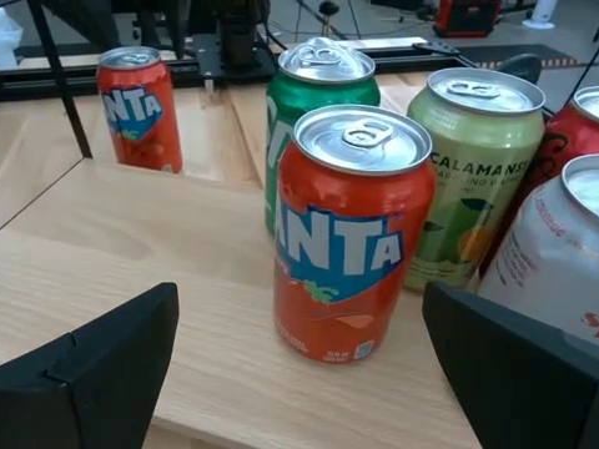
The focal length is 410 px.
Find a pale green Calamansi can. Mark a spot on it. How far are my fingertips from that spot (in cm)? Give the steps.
Where the fingertips would meet: at (306, 295), depth ≈ 10.9 cm
Pale green Calamansi can: at (481, 168), depth ≈ 18.2 cm
Forward = object depth - fingertip depth = 18.2 - 10.9 = 7.3 cm
Right of the fingertips ≈ 8.6 cm
Down from the fingertips ≈ -4.5 cm
Total distance = sqrt(forward^2 + right^2 + down^2) = sqrt(7.3^2 + 8.6^2 + (-4.5)^2) = 12.1 cm
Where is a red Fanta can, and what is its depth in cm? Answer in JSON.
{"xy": [352, 237], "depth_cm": 15.7}
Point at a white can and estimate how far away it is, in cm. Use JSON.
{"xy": [588, 255], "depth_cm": 12.7}
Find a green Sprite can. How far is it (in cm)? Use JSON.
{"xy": [311, 92], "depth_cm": 20.9}
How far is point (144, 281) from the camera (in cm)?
27.1
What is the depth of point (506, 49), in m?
3.28
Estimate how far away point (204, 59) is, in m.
0.63
